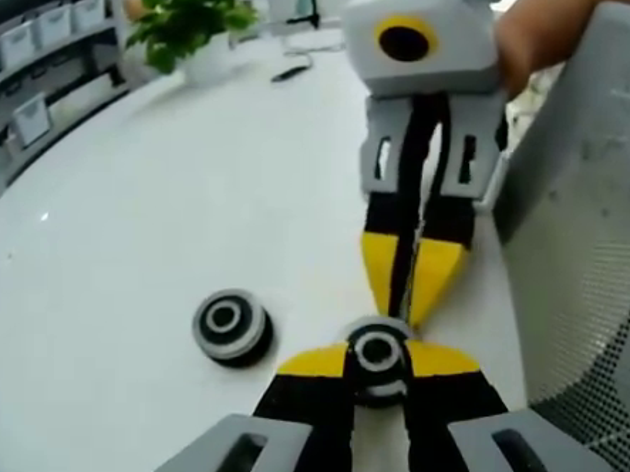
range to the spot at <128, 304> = 7.5 in
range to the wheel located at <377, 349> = 5.1 in
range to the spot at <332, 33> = 48.0 in
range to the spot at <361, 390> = 4.6 in
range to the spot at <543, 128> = 6.6 in
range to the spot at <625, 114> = 3.7 in
